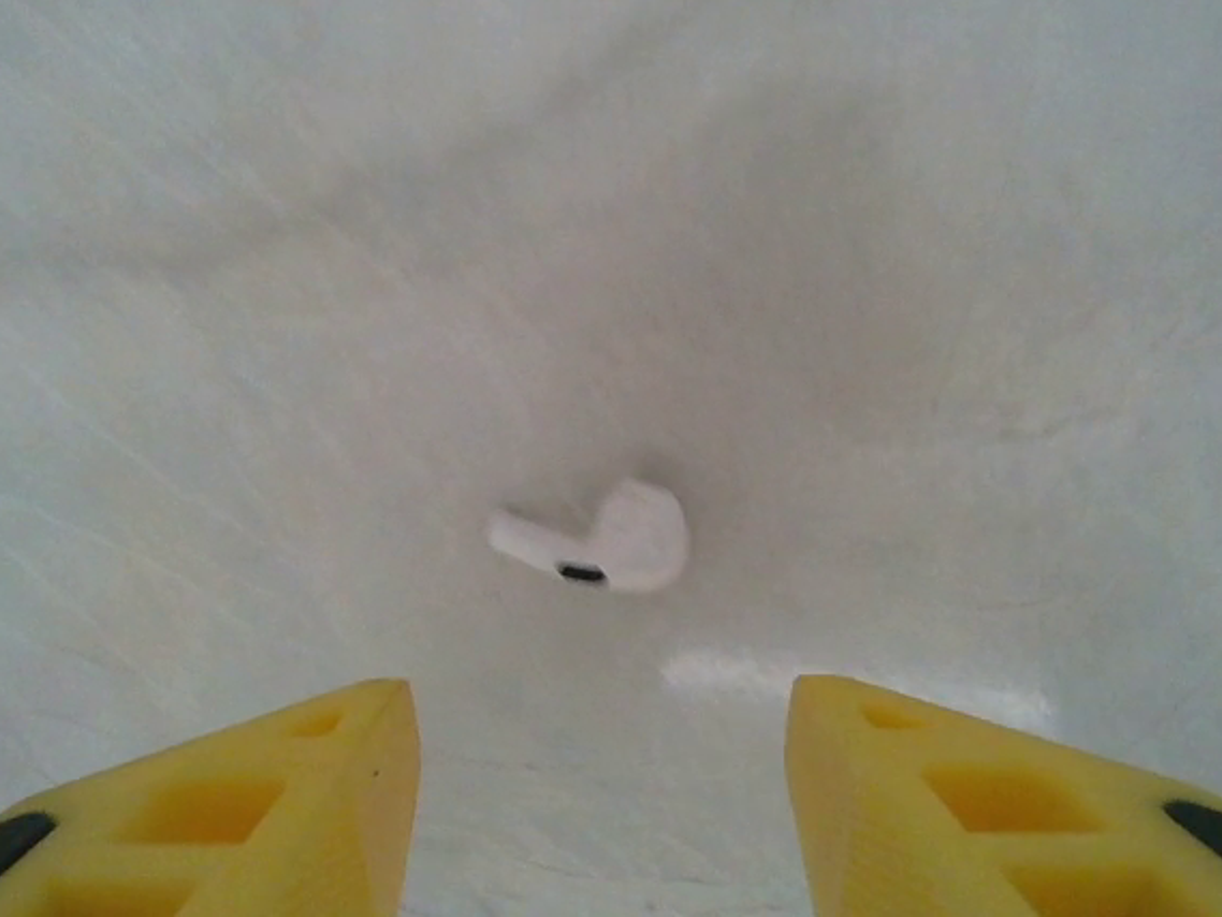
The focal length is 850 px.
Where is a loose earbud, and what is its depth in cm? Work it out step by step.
Position in the image: (606, 537)
Endpoints: (524, 563), (685, 523)
Span in pixels = √((685 − 524)² + (563 − 523)²) = 166 px
True span ≈ 2.8 cm
Distance = focal length × true span ÷ span in pixels = 850 × 2.8 ÷ 166 = 14.3 cm
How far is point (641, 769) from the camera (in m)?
0.150
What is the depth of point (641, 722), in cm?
14.7
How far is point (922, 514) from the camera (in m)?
0.126
